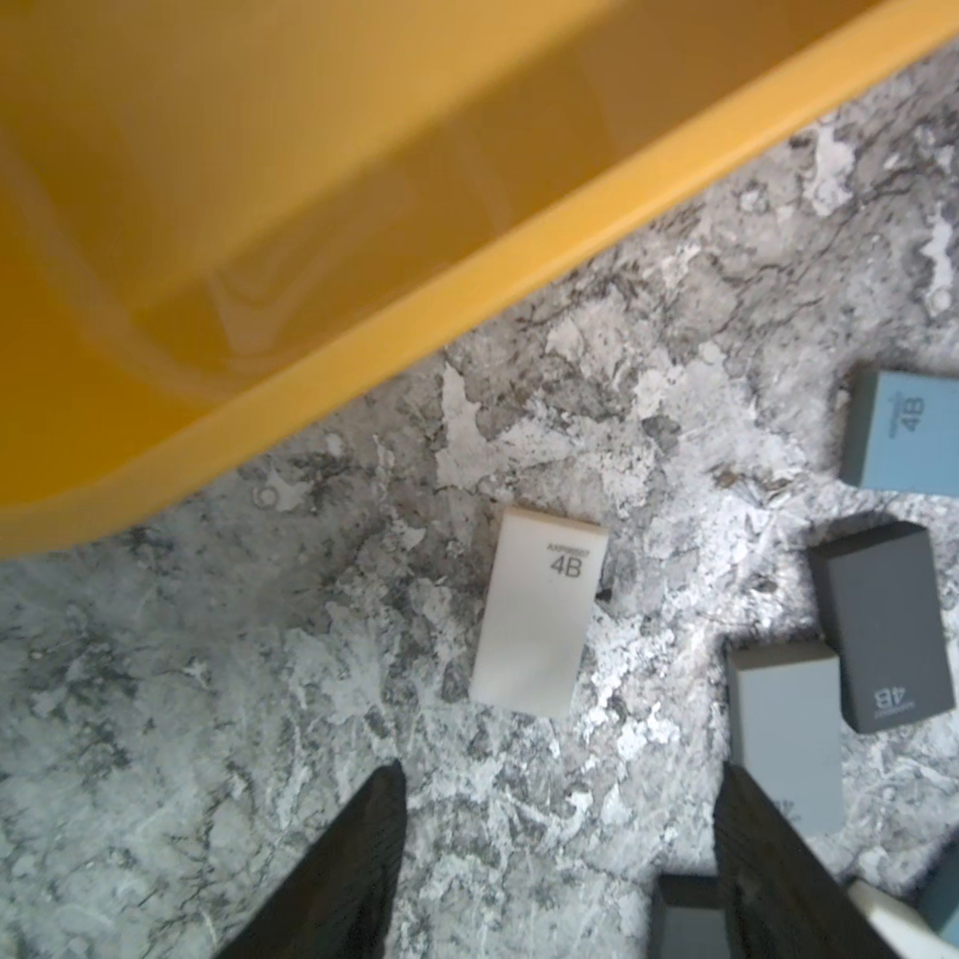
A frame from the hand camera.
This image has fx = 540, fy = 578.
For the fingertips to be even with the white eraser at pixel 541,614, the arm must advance 4 centimeters.
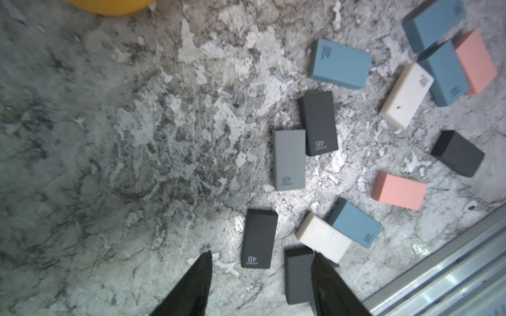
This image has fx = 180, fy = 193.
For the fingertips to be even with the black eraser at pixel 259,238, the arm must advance 4 centimeters.
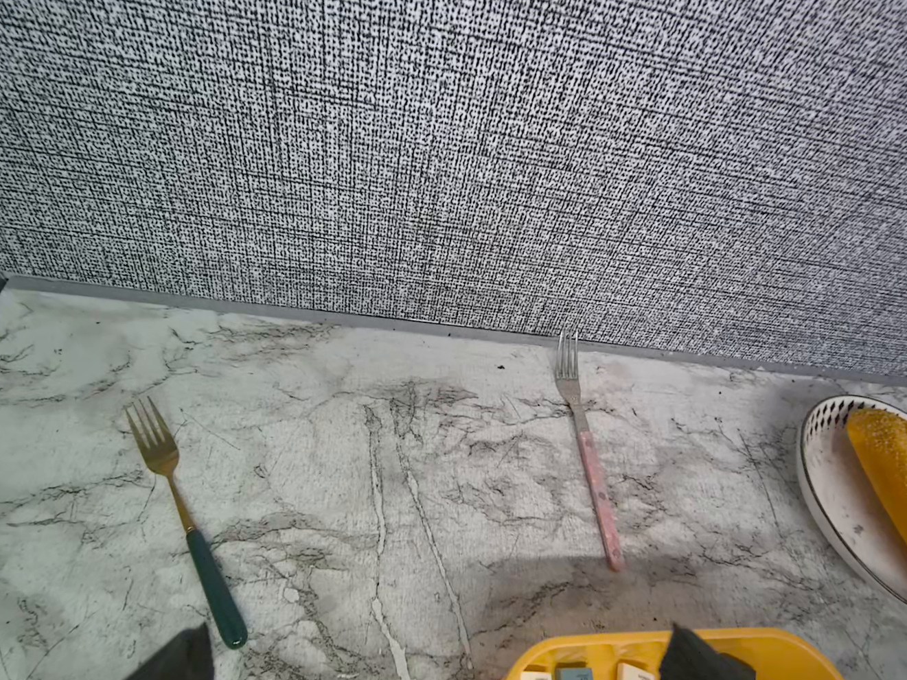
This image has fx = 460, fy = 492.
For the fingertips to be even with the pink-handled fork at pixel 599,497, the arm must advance 25 centimeters.
